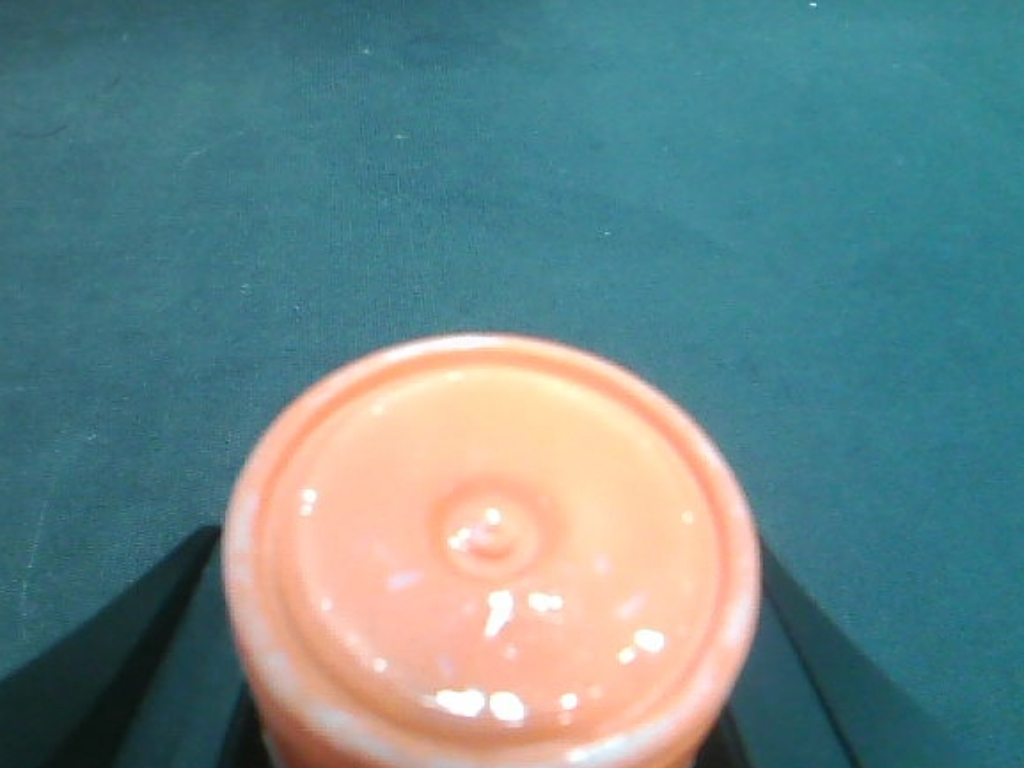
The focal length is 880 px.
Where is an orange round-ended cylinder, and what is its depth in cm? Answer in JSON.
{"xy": [494, 563], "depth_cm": 7.9}
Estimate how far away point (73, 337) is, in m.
0.52
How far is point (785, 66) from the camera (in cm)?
73.6
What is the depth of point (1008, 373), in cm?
51.7
